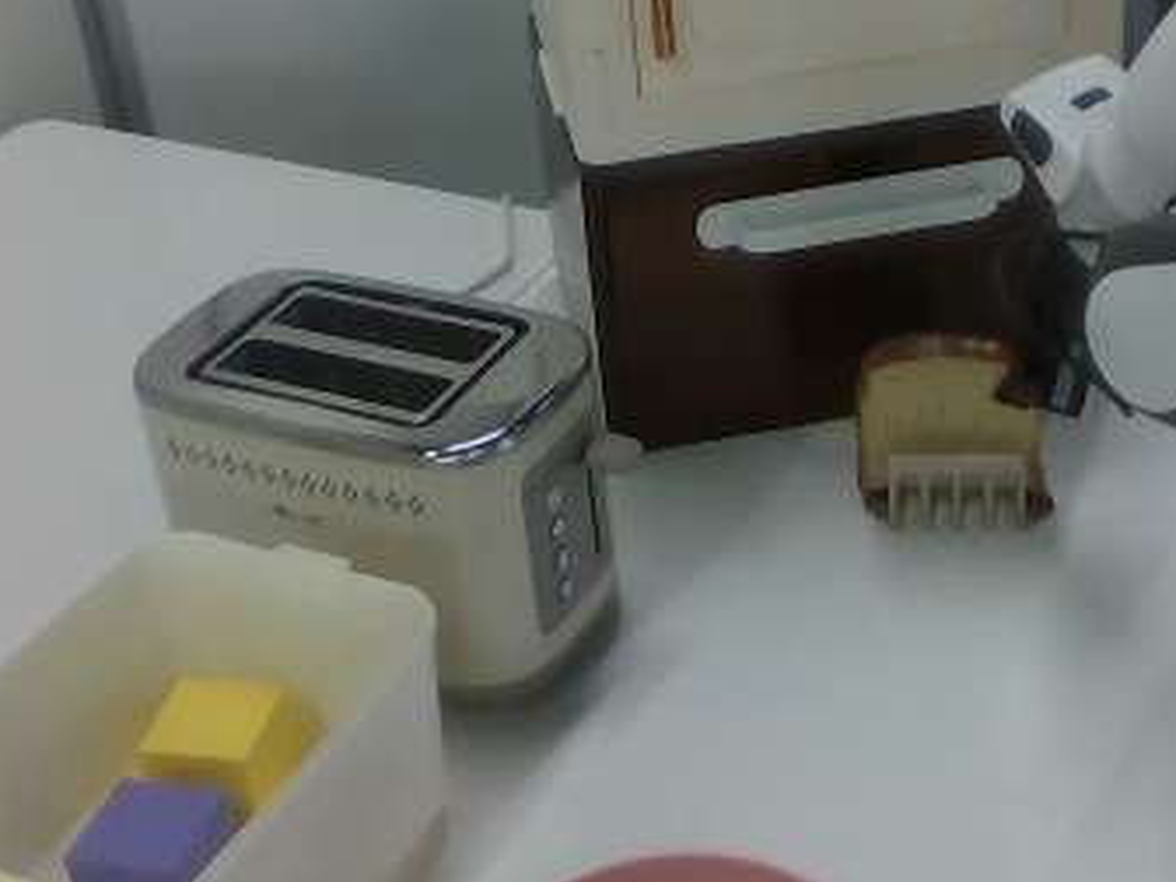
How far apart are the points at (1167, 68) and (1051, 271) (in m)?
0.168
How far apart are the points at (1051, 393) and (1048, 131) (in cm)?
15.0
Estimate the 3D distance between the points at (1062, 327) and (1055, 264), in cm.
4.9
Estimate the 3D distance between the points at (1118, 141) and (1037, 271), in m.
0.119
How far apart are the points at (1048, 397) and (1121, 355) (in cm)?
20.9
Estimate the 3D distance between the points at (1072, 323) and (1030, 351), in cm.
6.2
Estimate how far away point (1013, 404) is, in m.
1.224
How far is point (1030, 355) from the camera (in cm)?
117.7
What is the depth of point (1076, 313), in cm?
110.6
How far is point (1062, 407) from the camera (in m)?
1.135
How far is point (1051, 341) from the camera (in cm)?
114.9
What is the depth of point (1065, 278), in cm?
109.6
